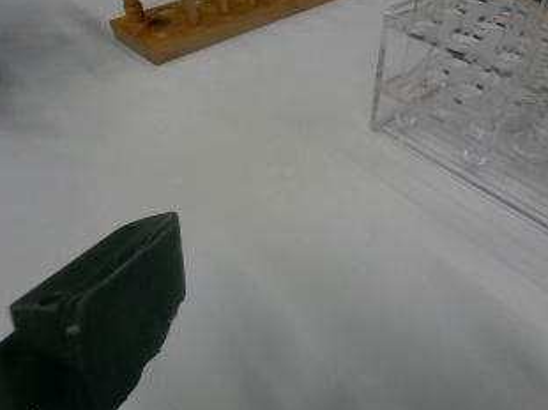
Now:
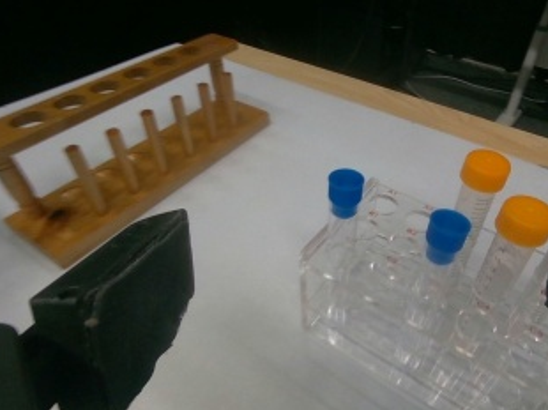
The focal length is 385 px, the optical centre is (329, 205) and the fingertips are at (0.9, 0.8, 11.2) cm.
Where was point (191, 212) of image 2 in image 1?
[274, 43]
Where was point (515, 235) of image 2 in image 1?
out of view
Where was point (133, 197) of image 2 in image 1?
[222, 18]
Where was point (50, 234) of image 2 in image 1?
[147, 33]
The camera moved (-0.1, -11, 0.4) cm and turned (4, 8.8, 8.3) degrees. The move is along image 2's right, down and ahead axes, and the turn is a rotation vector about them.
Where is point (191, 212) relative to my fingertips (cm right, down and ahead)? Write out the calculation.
In image 1: (274, 43)
Lens distortion: small
With the camera's turn undone = (274, 43) rotated by (-4, -8.8, -8.3) degrees = (193, 82)
Parallax in y = 82 − 212 = -130 px
Pixels from centre = 82 − 205 = -123 px
Depth = (focal length × move down − pixels from centre × move ahead) ÷ parallax = (385 × (-11) − (-123) × 0.4) ÷ (-130) = (-4235 − (-49.2)) ÷ (-130) = -4185.8 ÷ (-130) = 32.2 cm
Right of the camera = (x − centre x) × depth ÷ focal length = (191 − 329) × 32.2 ÷ 385 = -11.5 cm
Down from the camera = (y − centre y) × depth ÷ focal length = (212 − 205) × 32.2 ÷ 385 = 0.6 cm
Offset = (right, down, depth) − fingertips = (-11.5, 0.6, 32.2) − (0.9, 0.8, 11.2) = (-12.4, -0.2, 21.0) cm
Between the fingers? no
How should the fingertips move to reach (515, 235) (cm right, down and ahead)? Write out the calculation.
In image 1: out of view, so can't triangulate
Estimated depth ≈ 15.2 cm
Right of the camera = (x − centre x) × depth ÷ focal length = (515 − 329) × 15.2 ÷ 385 = 7.3 cm
Down from the camera = (y − centre y) × depth ÷ focal length = (235 − 205) × 15.2 ÷ 385 = 1.2 cm
Offset = (right, down, depth) − fingertips = (7.3, 1.2, 15.2) − (0.9, 0.8, 11.2) = (6.4, 0.4, 4.0) cm
Between the fingers? no
